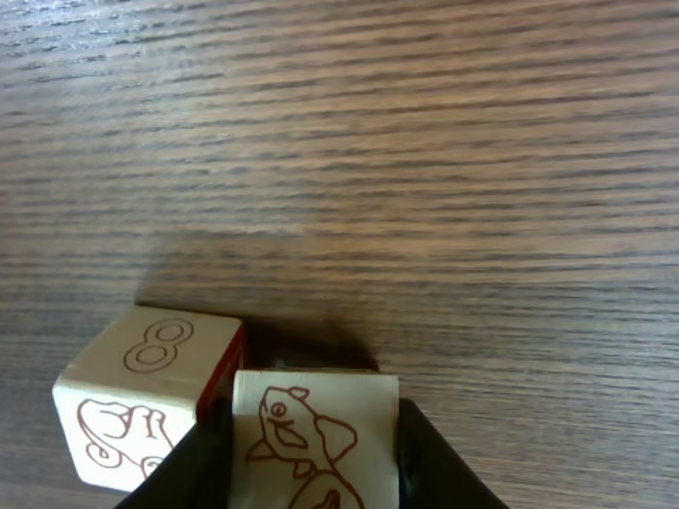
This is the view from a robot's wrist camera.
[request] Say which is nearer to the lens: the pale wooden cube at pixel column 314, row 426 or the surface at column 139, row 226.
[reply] The pale wooden cube at pixel column 314, row 426
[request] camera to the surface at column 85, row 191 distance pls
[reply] Approximately 10.1 centimetres
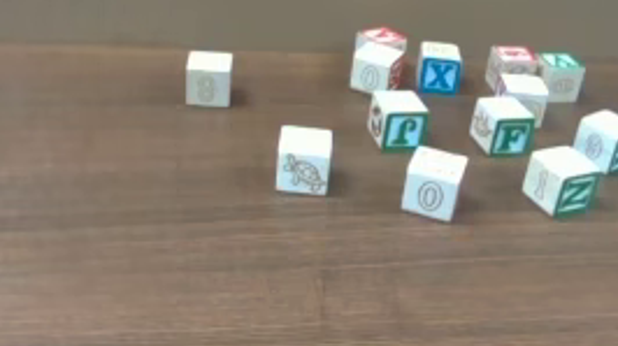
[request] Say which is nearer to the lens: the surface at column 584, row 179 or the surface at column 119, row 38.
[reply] The surface at column 584, row 179
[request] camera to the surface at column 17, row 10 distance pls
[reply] Approximately 59.7 centimetres
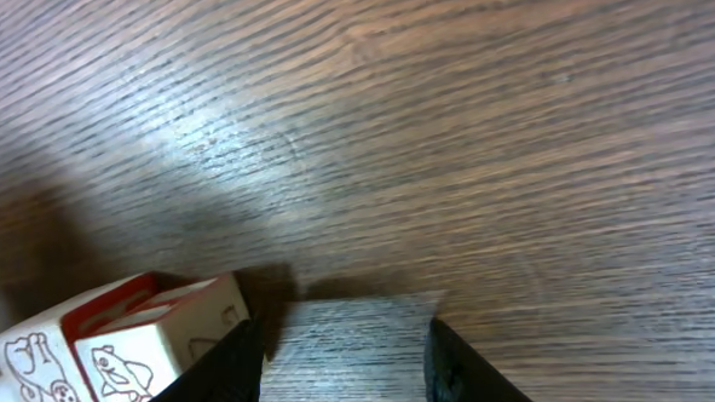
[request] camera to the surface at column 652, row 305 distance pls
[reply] Approximately 8.5 centimetres
